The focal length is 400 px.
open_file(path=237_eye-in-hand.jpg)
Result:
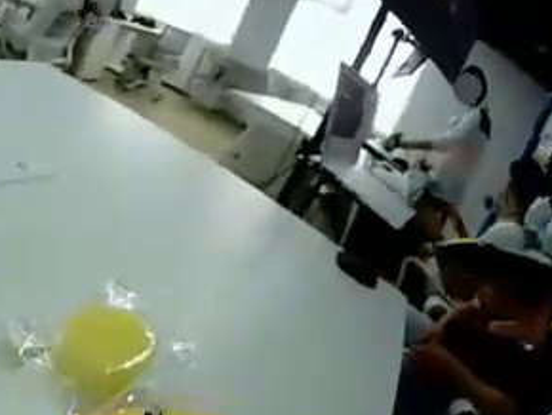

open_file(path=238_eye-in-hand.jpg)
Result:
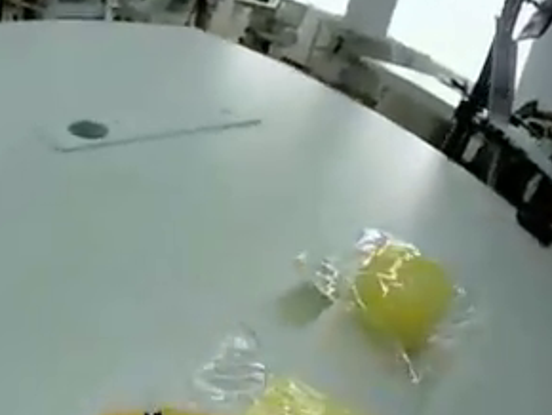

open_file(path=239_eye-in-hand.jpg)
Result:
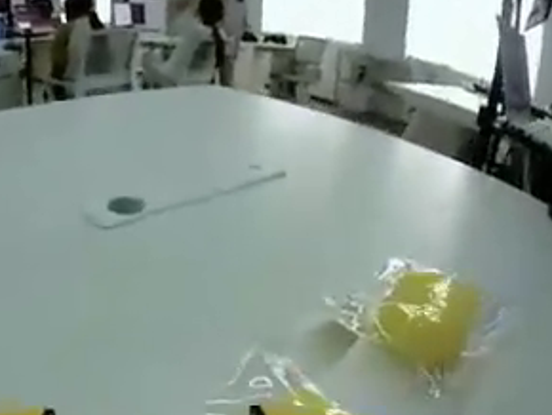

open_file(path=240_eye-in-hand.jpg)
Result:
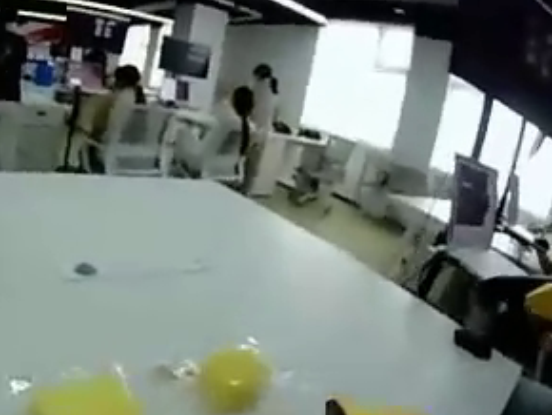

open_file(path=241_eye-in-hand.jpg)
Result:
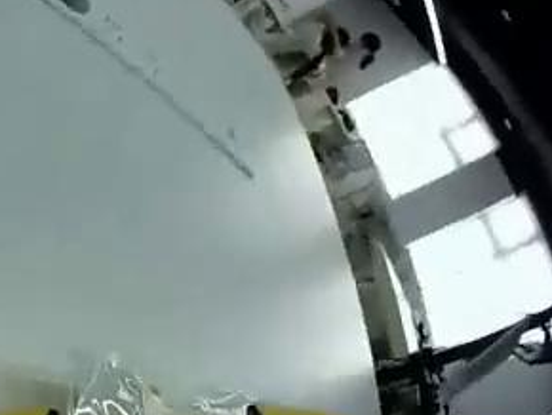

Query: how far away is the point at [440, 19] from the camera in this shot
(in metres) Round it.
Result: Looks like 4.60 m.
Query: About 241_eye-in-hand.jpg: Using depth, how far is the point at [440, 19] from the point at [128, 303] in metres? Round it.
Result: It's about 5.59 m.
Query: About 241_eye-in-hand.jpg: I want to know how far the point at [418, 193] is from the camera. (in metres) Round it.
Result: It's roughly 5.04 m from the lens.
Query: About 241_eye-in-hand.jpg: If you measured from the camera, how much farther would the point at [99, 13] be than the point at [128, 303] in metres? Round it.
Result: Estimated 0.09 m.
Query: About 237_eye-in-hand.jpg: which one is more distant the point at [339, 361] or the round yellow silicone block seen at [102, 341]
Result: The point at [339, 361], I'd say.
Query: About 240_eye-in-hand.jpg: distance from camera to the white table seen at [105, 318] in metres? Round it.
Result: It's 0.50 m away.
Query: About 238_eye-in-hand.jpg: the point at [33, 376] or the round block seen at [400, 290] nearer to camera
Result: Should be the point at [33, 376].
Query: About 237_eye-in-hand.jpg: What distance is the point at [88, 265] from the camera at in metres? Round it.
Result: Somewhere near 0.40 m.
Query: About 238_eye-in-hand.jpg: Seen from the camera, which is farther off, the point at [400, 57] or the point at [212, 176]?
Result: The point at [400, 57], by depth.
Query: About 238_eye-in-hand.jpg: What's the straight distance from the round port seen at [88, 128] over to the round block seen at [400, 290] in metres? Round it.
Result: About 0.32 m apart.
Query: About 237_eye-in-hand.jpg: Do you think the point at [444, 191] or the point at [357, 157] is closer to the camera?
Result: It's the point at [357, 157].
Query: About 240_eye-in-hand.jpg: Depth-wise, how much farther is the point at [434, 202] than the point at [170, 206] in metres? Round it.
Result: Looks like 1.83 m.
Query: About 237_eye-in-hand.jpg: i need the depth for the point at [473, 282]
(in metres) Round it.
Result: 0.30 m or so.
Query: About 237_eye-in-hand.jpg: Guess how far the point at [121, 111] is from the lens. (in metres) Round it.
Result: I'd estimate 0.93 m.
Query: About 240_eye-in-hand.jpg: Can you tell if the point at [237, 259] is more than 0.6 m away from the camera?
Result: Yes.
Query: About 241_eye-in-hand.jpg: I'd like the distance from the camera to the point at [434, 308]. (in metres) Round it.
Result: Roughly 4.47 m from the viewpoint.
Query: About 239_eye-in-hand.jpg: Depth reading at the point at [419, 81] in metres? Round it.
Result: I'd estimate 4.51 m.
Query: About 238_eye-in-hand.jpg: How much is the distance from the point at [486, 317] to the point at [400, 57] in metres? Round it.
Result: It's about 4.73 m.
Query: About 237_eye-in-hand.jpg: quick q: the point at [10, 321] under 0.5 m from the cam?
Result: Yes.
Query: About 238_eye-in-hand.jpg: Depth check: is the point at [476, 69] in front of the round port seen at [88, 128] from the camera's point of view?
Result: No.
